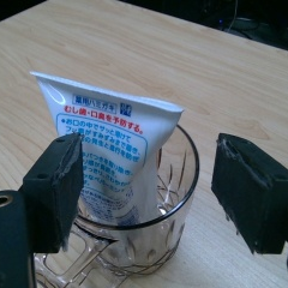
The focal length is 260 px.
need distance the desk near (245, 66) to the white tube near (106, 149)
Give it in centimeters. 31.5 centimeters
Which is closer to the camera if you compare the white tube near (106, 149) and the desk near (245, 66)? The white tube
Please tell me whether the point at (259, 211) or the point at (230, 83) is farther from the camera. The point at (230, 83)
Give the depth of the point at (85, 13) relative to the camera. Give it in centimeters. 48.4 centimeters
